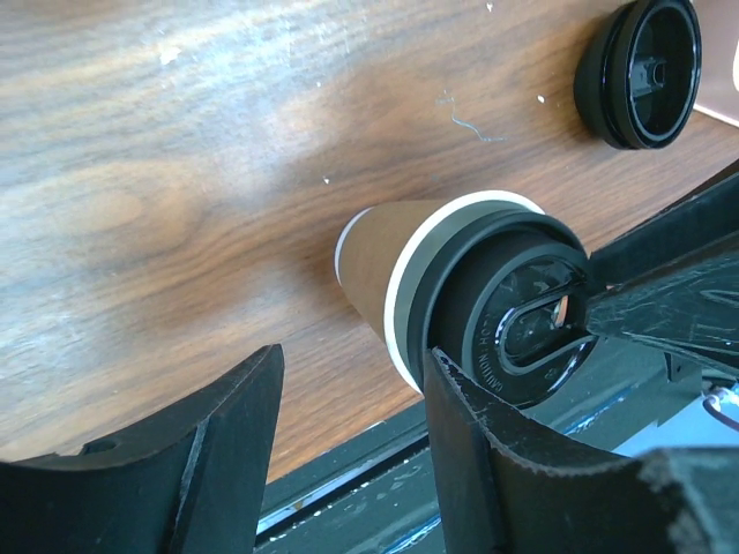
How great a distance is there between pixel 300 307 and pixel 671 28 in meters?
0.288

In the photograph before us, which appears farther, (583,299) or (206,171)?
(206,171)

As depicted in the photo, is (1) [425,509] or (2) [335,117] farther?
(1) [425,509]

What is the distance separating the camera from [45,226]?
18.8cm

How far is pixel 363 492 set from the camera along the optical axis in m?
0.296

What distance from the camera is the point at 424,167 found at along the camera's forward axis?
10.20 inches

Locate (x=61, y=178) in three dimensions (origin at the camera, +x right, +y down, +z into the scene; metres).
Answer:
(-0.132, -0.043, 0.186)

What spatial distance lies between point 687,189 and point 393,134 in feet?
0.917

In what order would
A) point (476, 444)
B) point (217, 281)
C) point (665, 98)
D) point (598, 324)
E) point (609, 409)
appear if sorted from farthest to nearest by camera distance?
point (609, 409) → point (665, 98) → point (217, 281) → point (598, 324) → point (476, 444)

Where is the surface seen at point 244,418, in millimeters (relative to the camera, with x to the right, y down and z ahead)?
(-30, 32, 103)

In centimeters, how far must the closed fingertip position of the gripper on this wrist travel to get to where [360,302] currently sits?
5.7

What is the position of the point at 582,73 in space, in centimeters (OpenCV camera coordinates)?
(12.9, -13.0, 28.0)

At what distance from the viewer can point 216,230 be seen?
8.58 inches

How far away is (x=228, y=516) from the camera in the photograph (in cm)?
9.2

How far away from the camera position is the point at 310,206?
0.772 ft

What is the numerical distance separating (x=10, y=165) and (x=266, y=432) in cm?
15.5

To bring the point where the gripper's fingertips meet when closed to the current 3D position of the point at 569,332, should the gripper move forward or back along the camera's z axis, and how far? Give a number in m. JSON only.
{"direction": "forward", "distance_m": 0.029}

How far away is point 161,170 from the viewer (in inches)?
7.94

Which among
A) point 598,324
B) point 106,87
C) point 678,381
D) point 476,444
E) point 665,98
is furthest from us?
point 678,381

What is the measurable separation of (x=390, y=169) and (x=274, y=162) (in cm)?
6.5

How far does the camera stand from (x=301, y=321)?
24.9 centimetres

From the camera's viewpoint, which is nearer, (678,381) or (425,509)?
(425,509)

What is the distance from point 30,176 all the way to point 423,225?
0.161 m

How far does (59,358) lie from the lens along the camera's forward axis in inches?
7.95

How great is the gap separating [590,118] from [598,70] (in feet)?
0.098

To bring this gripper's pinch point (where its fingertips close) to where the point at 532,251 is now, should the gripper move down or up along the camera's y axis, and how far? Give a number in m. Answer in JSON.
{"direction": "up", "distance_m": 0.035}

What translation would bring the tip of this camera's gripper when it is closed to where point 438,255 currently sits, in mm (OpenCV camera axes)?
(30, -33, 11)
